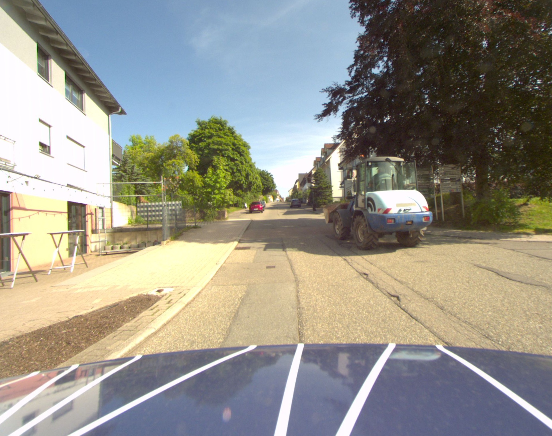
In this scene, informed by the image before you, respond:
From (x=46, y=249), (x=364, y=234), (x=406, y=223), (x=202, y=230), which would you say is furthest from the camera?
(x=202, y=230)

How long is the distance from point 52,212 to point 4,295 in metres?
6.00

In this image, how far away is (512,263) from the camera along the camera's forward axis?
19.5ft

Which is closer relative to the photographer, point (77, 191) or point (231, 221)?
point (77, 191)

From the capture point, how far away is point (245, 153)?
100 feet

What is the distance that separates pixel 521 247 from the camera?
770 cm

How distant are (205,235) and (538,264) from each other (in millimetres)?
12252

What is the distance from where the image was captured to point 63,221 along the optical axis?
12.1 meters

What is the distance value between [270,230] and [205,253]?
640 centimetres

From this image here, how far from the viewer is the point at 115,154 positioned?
18.5 meters

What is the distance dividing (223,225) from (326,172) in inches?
1275

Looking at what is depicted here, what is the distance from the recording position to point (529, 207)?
11715 mm

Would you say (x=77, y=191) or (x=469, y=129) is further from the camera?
(x=77, y=191)

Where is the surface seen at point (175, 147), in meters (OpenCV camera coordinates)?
(-8.67, -6.26, 24.62)

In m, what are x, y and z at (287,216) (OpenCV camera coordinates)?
(1.31, -0.16, 26.41)

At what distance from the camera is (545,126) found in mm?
8571

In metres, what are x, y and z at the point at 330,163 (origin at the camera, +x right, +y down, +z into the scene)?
(9.18, -8.91, 43.31)

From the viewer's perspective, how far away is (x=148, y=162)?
25.6m

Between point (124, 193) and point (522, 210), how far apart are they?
2336 centimetres

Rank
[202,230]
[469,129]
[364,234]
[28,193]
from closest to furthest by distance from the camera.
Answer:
[364,234]
[469,129]
[28,193]
[202,230]

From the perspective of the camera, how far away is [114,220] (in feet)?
58.7

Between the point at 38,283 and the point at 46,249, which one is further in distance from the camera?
the point at 46,249

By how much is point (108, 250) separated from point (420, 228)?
41.4ft
